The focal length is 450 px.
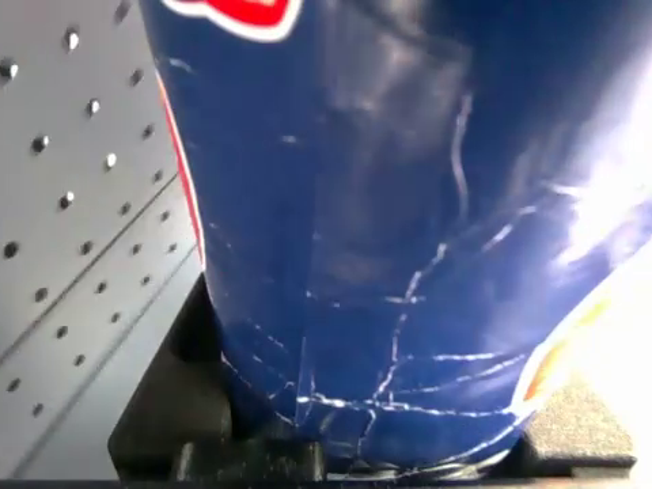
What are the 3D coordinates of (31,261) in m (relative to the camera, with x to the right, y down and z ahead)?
(-0.100, 0.006, 0.145)

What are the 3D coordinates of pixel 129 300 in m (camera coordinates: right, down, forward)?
(-0.096, 0.028, 0.212)

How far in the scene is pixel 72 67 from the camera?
0.136m

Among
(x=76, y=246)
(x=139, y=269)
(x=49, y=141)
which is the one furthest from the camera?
(x=139, y=269)

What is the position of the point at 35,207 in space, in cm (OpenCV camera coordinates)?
(-9.5, -1.2, 14.0)

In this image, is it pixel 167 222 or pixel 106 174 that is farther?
pixel 167 222

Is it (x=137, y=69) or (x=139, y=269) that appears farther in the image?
(x=139, y=269)

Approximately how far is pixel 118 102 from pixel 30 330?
3.51 inches

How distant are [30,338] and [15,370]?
1.2 centimetres

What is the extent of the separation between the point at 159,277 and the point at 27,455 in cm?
9.7

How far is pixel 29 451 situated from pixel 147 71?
6.35 inches

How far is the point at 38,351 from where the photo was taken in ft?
0.530

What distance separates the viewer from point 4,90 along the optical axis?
0.117 m

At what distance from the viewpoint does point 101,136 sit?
0.158 meters

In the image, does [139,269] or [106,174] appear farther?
[139,269]

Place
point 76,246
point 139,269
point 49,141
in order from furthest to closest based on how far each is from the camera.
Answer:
point 139,269 > point 76,246 > point 49,141

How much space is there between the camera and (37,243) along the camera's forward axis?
14.4cm

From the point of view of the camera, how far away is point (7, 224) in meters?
0.131

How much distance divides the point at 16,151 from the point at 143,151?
6.1 centimetres

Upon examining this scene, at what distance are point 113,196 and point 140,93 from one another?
0.042m

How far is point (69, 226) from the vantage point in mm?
157

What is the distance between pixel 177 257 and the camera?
0.246m

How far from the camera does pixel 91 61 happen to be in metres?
0.142
